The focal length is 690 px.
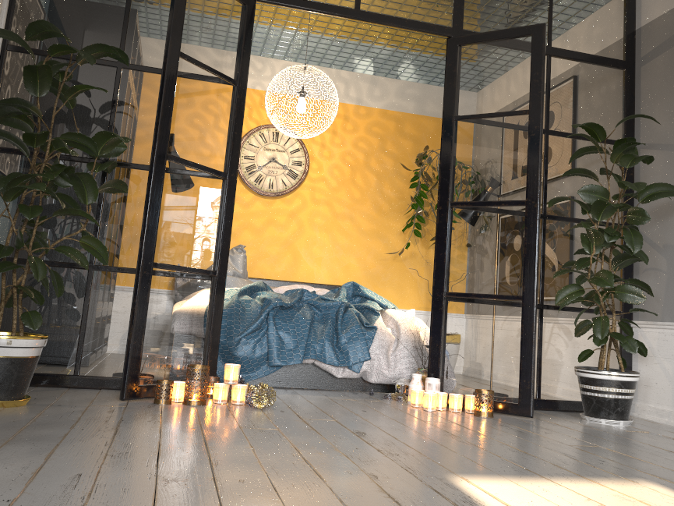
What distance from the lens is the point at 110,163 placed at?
11.7 feet

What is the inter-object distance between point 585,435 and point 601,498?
1.36m

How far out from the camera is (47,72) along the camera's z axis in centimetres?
318

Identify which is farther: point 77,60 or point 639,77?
point 639,77

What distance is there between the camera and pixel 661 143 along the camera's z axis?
4366 millimetres

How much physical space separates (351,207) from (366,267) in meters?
0.62

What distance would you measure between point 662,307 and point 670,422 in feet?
2.24

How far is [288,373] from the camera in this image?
449 centimetres

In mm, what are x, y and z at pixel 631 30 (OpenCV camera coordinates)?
(2072, -1559, 4694)

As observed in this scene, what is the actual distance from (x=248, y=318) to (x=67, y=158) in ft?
4.79

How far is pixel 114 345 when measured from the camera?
378 centimetres

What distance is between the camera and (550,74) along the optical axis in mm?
4524

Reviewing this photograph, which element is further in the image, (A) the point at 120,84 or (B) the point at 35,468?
(A) the point at 120,84

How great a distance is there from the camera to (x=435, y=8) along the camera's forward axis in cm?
437

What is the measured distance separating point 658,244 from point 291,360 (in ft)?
7.95

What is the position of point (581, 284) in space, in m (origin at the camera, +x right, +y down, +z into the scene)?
(1.53, 0.19, 4.29)

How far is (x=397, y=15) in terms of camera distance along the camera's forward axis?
4301 mm

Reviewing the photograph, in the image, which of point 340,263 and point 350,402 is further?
point 340,263

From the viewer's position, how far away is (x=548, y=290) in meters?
4.41

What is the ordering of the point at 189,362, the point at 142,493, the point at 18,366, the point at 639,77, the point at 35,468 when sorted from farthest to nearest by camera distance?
the point at 639,77, the point at 189,362, the point at 18,366, the point at 35,468, the point at 142,493

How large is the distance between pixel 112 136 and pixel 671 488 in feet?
9.06

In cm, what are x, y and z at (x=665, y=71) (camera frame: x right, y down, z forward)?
(214, -118, 437)

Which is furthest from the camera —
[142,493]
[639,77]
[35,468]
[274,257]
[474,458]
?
[274,257]
